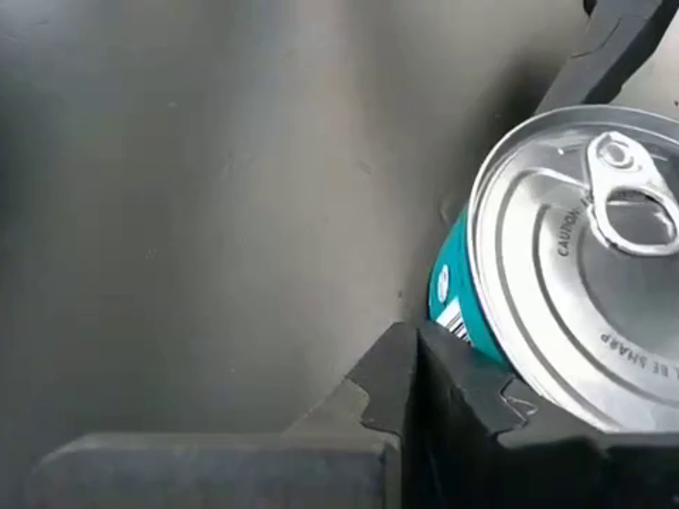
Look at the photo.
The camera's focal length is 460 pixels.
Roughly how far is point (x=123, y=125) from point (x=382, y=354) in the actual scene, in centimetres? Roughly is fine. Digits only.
9
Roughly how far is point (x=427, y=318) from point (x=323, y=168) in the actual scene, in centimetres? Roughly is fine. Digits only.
5
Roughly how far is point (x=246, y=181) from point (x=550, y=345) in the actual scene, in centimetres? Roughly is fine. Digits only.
8
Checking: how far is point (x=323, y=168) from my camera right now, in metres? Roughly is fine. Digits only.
0.12
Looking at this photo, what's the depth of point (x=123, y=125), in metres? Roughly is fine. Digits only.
0.12
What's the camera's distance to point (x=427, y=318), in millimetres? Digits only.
105
